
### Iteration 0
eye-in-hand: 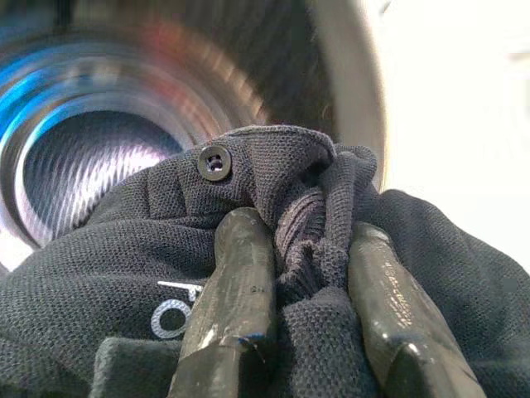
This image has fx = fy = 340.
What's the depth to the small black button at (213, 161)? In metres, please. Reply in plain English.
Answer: Looks like 0.095 m.
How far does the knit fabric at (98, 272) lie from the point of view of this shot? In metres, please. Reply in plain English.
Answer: It's about 0.082 m away.
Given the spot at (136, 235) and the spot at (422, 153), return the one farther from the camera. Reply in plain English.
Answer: The spot at (422, 153) is farther.
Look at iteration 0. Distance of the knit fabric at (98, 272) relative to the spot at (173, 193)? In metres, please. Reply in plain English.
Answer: About 0.031 m apart.

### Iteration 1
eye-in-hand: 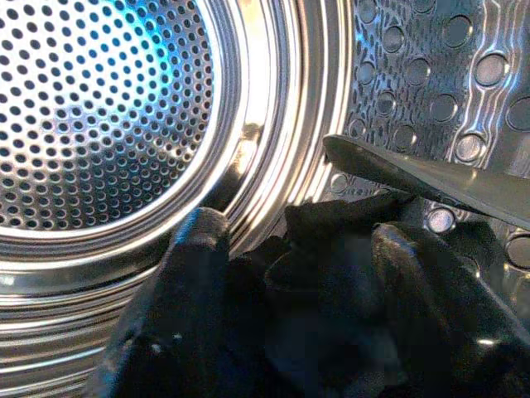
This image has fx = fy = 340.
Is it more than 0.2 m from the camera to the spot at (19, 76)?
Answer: yes
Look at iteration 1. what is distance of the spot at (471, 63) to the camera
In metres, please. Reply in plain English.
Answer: Around 0.286 m.
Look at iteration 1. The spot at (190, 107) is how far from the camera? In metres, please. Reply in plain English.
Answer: 0.399 m, roughly.
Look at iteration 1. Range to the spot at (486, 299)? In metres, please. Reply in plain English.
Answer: Maybe 0.063 m.
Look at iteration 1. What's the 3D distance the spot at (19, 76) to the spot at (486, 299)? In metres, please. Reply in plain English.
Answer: Somewhere around 0.379 m.
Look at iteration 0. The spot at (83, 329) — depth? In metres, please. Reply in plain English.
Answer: Approximately 0.071 m.
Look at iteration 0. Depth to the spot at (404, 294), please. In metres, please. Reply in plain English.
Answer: Maybe 0.061 m.
